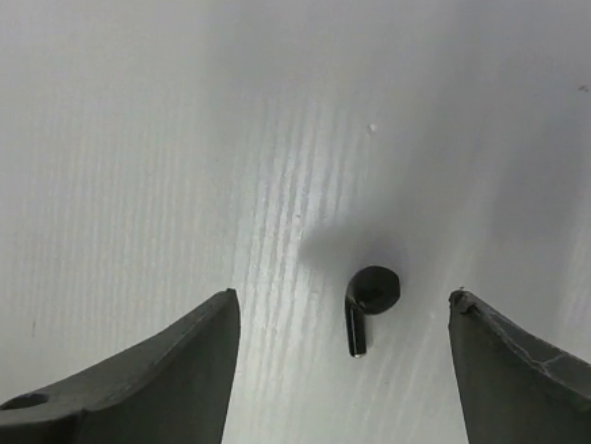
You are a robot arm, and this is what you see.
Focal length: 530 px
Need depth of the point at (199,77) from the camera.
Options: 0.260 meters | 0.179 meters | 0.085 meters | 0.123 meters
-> 0.179 meters
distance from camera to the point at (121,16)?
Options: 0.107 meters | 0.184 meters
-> 0.184 meters
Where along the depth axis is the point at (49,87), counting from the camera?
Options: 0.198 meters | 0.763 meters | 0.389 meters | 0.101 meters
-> 0.198 meters
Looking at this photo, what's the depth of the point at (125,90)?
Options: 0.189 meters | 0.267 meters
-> 0.189 meters
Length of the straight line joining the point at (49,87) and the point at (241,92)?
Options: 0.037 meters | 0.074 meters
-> 0.074 meters
